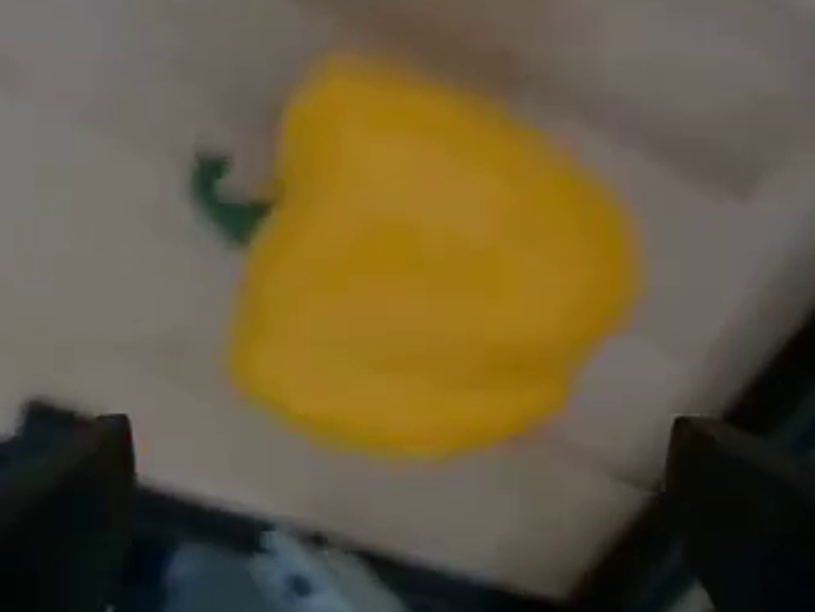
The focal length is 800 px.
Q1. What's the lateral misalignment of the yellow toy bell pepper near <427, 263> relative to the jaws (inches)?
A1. The left/right gap between the gripper fingers and the yellow toy bell pepper near <427, 263> measures 0.3 inches to the right.

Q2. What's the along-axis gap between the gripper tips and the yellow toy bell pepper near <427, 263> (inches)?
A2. Along the tool axis, the yellow toy bell pepper near <427, 263> sits beyond the tool tip by 2.0 inches.

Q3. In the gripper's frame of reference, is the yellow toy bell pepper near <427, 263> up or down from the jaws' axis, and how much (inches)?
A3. Aligning the fingers with the yellow toy bell pepper near <427, 263>, as seen in the wrist camera, takes a vertical move of 0.4 inches up.

